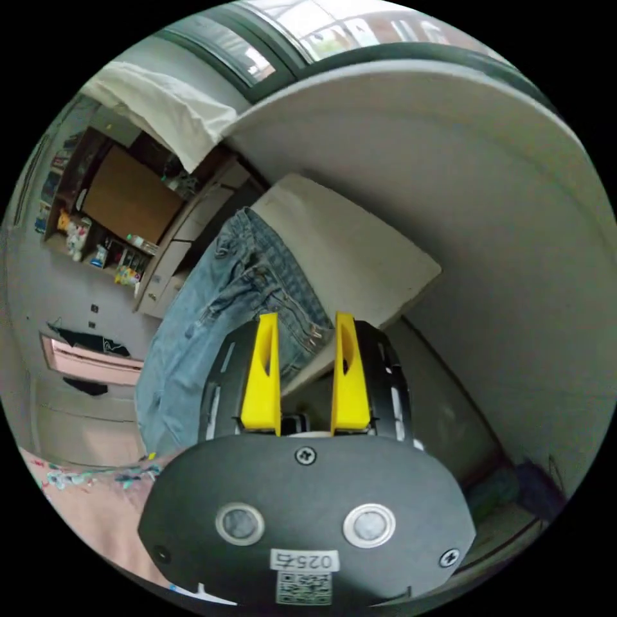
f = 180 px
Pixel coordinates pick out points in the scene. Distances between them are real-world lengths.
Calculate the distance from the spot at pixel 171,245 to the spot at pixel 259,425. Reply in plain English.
The actual distance between the spot at pixel 171,245 and the spot at pixel 259,425 is close to 121.5 cm.
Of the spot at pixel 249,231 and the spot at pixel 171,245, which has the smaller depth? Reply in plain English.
The nearer to the camera, of the spot at pixel 249,231 and the spot at pixel 171,245, is the spot at pixel 249,231.
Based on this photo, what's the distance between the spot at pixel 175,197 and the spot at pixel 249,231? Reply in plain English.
Measured point to point, the spot at pixel 175,197 and the spot at pixel 249,231 are 95.1 cm apart.
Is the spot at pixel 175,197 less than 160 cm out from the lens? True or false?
true
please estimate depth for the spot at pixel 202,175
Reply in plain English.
The camera sees the spot at pixel 202,175 at a depth of 76.7 cm.
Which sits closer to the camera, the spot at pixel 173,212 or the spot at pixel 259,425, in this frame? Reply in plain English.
Of the spot at pixel 173,212 and the spot at pixel 259,425, the one in front from the camera's view is the spot at pixel 259,425.
